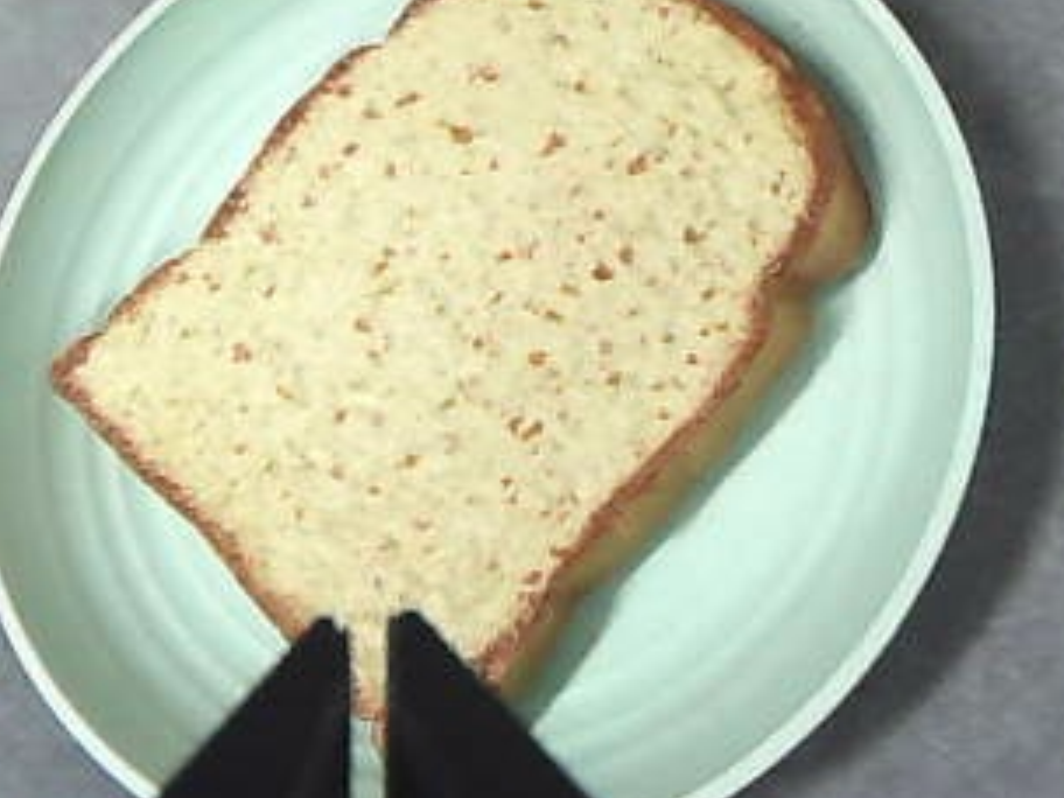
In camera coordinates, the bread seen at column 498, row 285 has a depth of 29.3 centimeters.
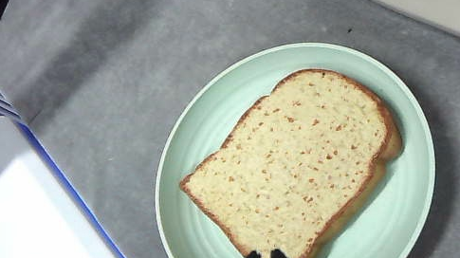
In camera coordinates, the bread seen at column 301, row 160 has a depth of 29.3 centimeters.
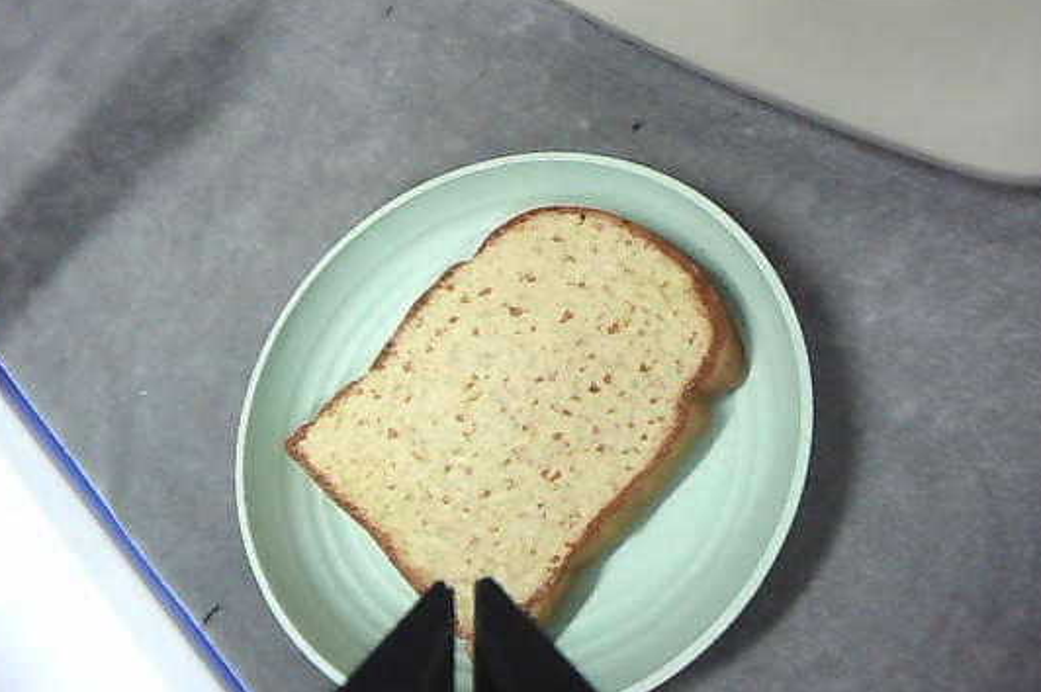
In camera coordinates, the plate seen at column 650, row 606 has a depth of 27.5 centimeters.
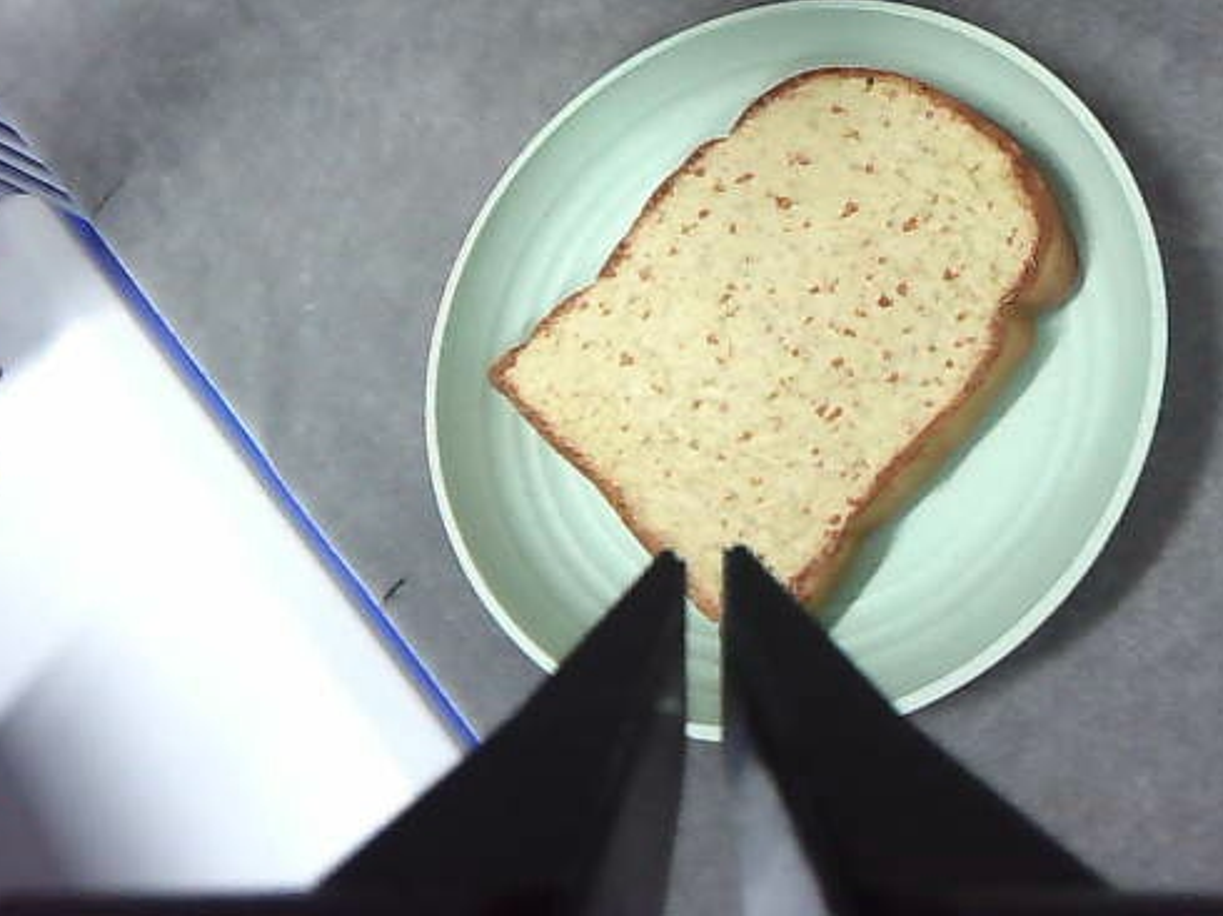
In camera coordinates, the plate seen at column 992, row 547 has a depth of 27.4 centimeters.
